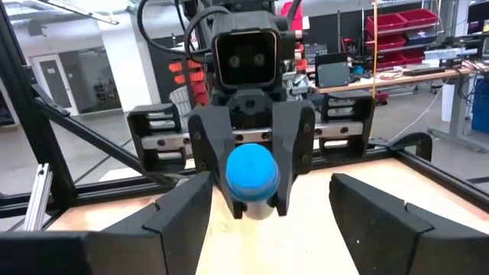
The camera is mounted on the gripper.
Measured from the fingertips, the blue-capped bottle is twenty-five millimetres away.
